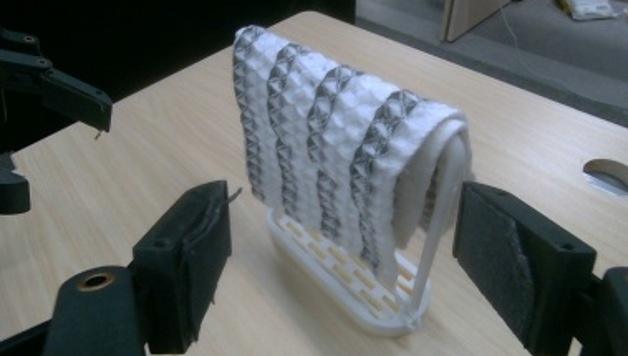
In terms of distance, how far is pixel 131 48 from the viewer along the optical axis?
1.093 m

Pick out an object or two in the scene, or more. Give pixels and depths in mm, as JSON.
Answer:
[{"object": "draped towel", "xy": [340, 146], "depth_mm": 169}, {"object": "bench", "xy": [613, 176], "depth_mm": 372}, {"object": "rack", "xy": [348, 292], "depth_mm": 278}]

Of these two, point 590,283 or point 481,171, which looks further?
point 481,171

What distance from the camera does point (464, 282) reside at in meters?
0.299

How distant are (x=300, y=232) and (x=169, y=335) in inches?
10.39

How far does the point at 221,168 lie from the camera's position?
1.359ft

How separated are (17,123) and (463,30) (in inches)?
70.60

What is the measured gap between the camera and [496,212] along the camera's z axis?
0.269ft

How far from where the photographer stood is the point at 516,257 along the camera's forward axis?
7.5cm

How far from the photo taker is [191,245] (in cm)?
6.9

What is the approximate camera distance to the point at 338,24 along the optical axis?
62.5 cm

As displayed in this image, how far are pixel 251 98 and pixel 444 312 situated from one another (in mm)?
219

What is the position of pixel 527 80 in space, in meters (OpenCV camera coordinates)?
(0.859, -0.393, 1.451)

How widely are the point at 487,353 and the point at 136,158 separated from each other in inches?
16.40

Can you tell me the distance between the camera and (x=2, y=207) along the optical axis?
0.156 metres

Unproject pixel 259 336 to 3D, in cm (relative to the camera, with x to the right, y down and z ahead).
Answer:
(-4.3, 12.6, 28.4)

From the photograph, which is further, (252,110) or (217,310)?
(217,310)

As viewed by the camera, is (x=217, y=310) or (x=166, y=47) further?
(x=166, y=47)
